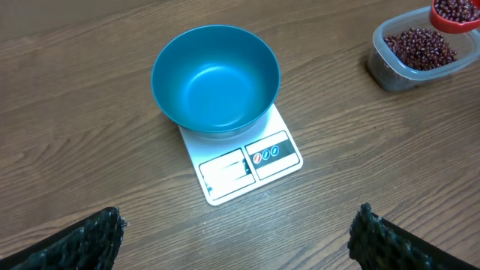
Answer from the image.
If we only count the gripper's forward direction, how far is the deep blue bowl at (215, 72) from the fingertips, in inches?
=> 12.6 inches.
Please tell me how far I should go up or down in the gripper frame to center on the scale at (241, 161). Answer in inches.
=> 4.7 inches down.
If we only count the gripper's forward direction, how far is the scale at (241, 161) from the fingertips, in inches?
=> 9.2 inches.
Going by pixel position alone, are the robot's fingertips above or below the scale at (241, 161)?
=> Below.
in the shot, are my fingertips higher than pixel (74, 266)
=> Yes.
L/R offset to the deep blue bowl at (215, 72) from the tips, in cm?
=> 4.1 centimeters to the left.
